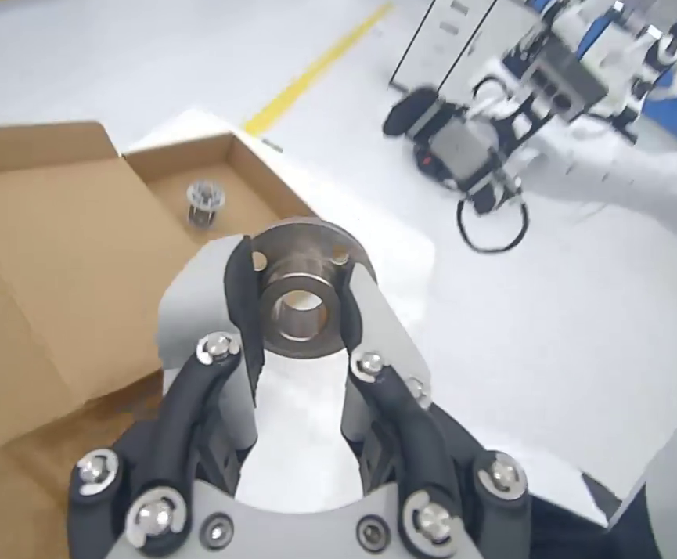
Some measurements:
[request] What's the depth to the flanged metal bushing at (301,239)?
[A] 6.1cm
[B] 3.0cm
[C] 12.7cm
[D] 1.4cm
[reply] C
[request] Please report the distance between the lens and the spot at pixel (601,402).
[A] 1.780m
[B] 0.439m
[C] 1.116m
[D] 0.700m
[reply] A
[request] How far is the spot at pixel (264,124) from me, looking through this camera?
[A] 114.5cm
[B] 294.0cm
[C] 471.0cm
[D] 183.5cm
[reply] D
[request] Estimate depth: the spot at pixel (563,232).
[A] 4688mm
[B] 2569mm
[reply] B
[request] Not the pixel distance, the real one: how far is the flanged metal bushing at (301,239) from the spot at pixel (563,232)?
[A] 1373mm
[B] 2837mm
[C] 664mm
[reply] B
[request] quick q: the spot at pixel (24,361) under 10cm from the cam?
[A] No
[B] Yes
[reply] A
